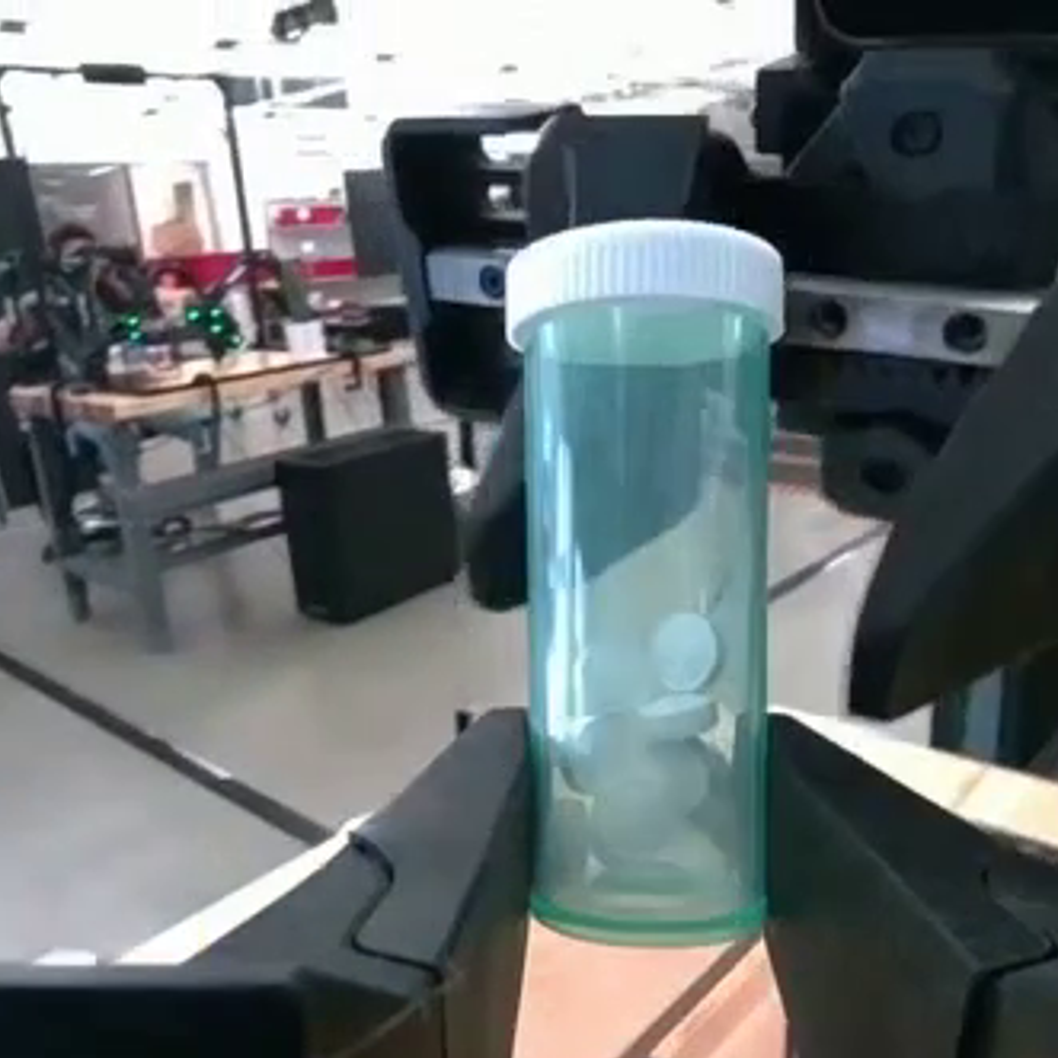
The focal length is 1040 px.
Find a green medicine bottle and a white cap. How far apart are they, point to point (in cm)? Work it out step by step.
Green medicine bottle: pixel (644, 298), depth ≈ 9.6 cm
White cap: pixel (695, 260), depth ≈ 9.6 cm
Gap in the image plane ≈ 0.6 cm
Depth gap = 9.6 − 9.6 = 0.0 cm
Straight-line distance = √(gap in the image plane² + depth gap²) = √(0.6² + 0.0²) = 0.6 cm
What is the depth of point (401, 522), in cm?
347.6
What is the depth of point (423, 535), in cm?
356.0
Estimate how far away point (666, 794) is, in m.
0.094
